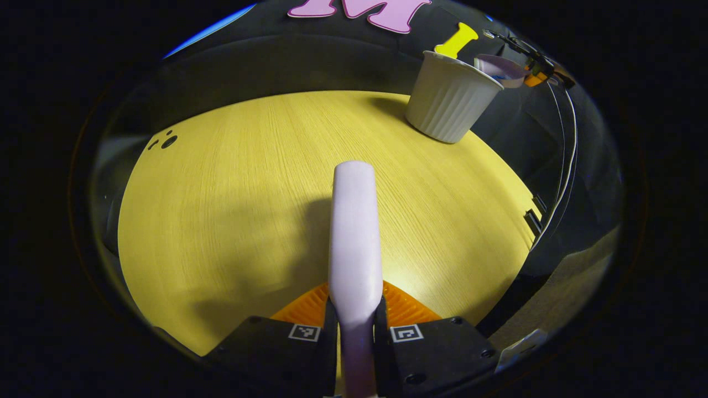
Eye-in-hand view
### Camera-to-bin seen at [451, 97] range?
around 26.7 centimetres

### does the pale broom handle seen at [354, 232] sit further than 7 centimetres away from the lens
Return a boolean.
true

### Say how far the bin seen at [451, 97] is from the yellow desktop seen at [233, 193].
around 44.7 centimetres

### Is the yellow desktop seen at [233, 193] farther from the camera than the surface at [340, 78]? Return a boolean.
false

